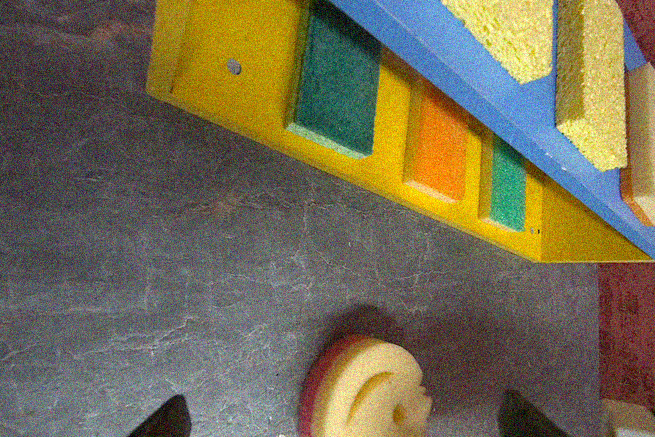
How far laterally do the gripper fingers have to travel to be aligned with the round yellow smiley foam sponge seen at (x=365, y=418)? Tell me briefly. Just about 17 mm right.
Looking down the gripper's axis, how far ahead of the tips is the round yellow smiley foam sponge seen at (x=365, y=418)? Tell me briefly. Approx. 81 mm.
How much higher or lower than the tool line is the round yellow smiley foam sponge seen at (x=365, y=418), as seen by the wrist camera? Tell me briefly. That's 121 mm down, gripper frame.
